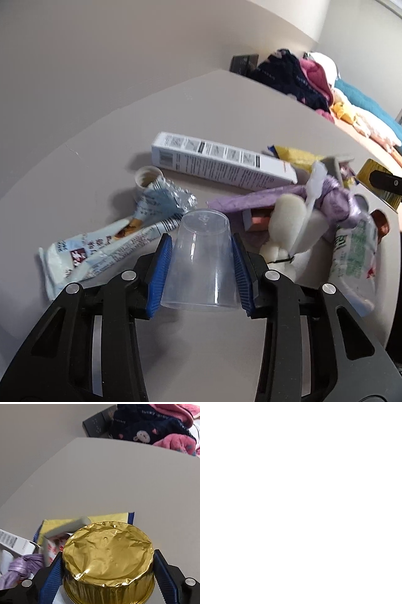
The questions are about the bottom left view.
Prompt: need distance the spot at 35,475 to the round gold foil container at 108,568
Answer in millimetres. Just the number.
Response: 366

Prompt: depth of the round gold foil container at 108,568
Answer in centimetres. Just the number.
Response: 8.8

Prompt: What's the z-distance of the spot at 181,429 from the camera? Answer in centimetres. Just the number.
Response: 31.8

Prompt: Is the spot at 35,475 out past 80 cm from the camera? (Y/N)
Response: N.

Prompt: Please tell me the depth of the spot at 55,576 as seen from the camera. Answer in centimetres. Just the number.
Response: 8.6

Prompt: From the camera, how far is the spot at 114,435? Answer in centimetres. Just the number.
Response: 46.8

